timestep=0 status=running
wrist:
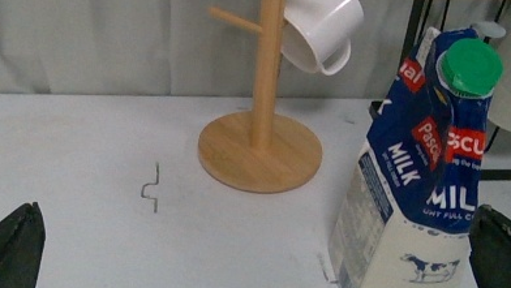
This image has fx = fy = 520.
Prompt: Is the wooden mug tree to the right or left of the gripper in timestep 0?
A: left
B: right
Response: B

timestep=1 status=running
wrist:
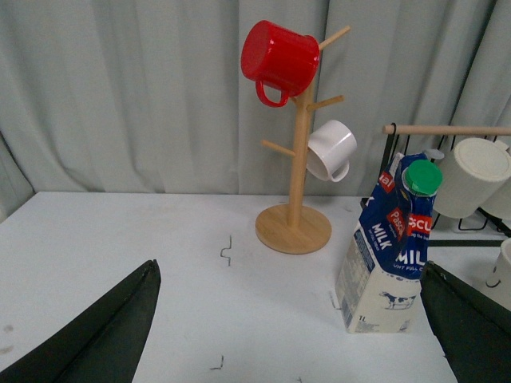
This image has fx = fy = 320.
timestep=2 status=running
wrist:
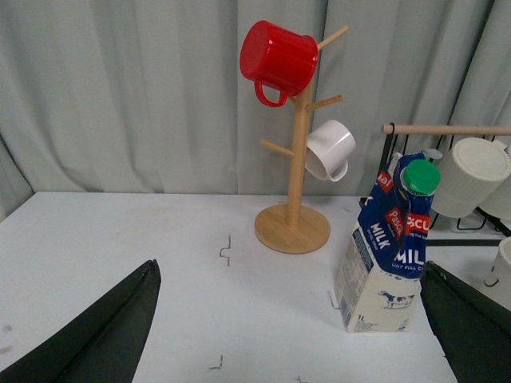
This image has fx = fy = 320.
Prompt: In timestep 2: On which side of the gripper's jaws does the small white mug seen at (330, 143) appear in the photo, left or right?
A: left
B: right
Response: B

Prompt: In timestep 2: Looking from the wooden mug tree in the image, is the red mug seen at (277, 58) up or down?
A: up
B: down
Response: A

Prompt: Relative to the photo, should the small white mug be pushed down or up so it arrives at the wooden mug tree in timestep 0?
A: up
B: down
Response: B

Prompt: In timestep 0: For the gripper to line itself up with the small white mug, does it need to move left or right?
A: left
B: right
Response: B

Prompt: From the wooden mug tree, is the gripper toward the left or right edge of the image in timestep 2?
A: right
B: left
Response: B

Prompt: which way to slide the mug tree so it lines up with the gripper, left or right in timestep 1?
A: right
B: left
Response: B

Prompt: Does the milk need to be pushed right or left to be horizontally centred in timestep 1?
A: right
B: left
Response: B

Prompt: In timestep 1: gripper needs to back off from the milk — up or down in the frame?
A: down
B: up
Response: B

